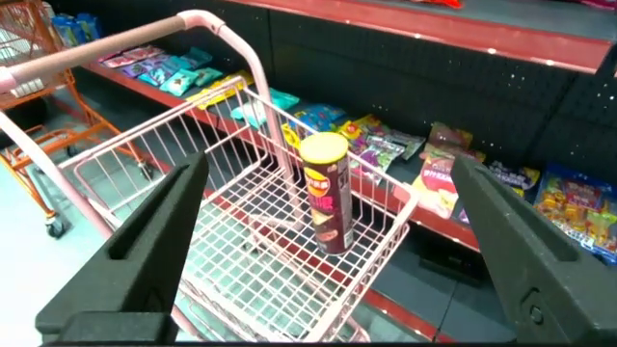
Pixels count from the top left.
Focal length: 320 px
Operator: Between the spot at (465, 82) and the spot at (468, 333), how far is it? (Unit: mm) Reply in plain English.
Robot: distance from the spot at (468, 333) to the spot at (465, 82) is roughly 712 mm
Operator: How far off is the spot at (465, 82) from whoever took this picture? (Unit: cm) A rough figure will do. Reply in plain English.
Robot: Looking through the camera, the spot at (465, 82) is about 81 cm away.
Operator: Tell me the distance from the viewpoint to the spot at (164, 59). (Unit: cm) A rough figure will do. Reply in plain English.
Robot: Measured from the camera, the spot at (164, 59) is 132 cm away.
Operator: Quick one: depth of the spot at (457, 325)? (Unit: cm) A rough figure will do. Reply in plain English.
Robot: The spot at (457, 325) is at a depth of 94 cm.
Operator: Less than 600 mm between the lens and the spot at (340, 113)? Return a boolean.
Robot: false
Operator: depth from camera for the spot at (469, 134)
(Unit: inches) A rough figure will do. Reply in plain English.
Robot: The z-distance from the camera to the spot at (469, 134) is 35 in.
